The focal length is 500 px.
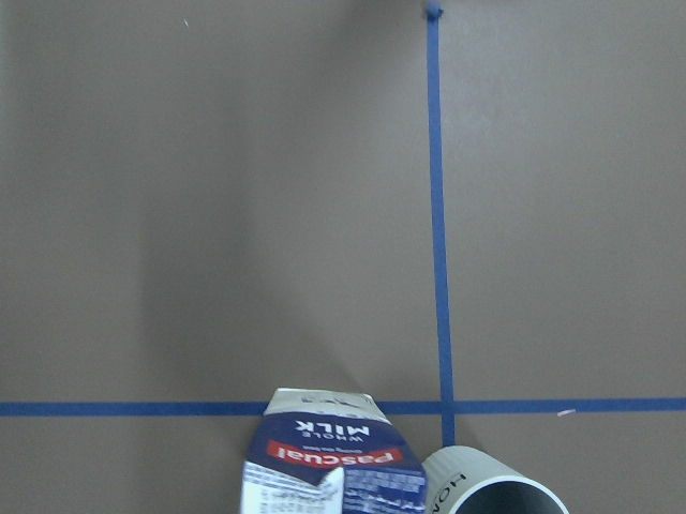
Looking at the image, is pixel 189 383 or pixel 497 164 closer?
pixel 189 383

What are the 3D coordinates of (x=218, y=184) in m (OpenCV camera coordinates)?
(-0.105, -0.063, 0.418)

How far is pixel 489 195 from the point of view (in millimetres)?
437

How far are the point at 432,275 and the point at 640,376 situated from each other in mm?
193

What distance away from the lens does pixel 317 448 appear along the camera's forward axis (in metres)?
0.26

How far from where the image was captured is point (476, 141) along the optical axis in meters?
0.44

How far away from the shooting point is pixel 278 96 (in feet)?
1.41

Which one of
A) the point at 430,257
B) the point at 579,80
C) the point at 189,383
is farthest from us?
the point at 579,80

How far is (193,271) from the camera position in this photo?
40.6 centimetres

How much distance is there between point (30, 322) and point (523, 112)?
448 millimetres

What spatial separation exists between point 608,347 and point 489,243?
132mm

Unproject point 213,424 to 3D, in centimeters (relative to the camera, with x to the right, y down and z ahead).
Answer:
(-10.0, 12.7, 38.3)

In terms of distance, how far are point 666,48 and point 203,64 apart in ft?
1.39

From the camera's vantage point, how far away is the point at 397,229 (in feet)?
1.39

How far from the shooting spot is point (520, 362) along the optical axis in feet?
1.35

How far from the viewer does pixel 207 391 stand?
1.278 ft

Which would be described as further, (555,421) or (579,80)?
(579,80)

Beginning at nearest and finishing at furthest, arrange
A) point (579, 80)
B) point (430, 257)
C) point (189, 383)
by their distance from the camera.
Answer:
point (189, 383) < point (430, 257) < point (579, 80)

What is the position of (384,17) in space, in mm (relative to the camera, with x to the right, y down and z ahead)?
(36, -215, 441)

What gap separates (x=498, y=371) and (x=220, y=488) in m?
0.24

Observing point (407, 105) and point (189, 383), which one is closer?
point (189, 383)

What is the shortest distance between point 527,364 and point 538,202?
14.1 cm

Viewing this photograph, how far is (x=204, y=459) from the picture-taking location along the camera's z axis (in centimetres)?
38.2
